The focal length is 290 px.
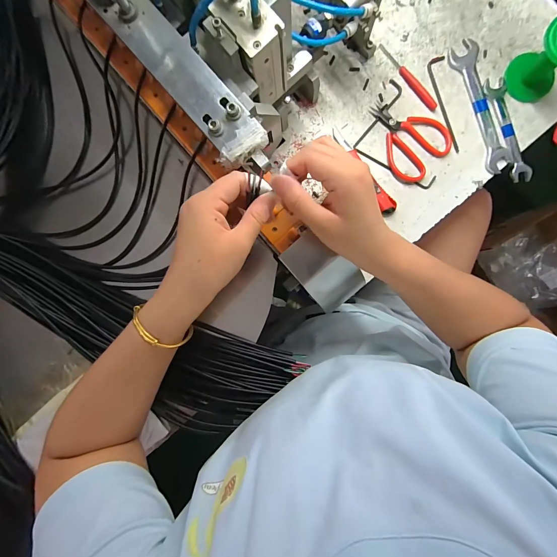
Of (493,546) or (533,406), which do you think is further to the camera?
(533,406)

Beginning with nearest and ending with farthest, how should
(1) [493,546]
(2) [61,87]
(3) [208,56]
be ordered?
(1) [493,546] → (3) [208,56] → (2) [61,87]

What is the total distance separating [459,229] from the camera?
52.8 cm

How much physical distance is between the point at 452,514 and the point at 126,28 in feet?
1.377

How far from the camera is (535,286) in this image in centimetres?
91.9

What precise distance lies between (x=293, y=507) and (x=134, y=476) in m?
0.146

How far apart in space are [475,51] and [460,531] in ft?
1.886

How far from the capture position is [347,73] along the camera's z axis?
0.436m

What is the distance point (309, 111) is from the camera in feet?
1.443

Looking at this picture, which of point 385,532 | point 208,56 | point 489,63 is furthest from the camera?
point 489,63

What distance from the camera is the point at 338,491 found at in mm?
188

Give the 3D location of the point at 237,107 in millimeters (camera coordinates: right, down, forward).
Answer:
(-33, -141, 236)

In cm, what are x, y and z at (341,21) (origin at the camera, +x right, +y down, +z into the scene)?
(7.9, -32.2, 35.9)

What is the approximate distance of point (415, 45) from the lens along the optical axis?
43.1 centimetres

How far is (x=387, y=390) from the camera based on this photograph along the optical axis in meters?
0.235

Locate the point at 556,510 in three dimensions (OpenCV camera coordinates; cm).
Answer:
(14.1, 11.8, 14.6)

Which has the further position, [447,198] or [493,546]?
[447,198]

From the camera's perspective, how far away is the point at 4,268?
1.009 ft

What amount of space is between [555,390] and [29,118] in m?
0.581

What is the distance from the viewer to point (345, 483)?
0.191 m

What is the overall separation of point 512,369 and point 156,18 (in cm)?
43.0

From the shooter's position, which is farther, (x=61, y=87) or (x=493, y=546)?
(x=61, y=87)

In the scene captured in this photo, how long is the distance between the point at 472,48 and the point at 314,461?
1.897 feet
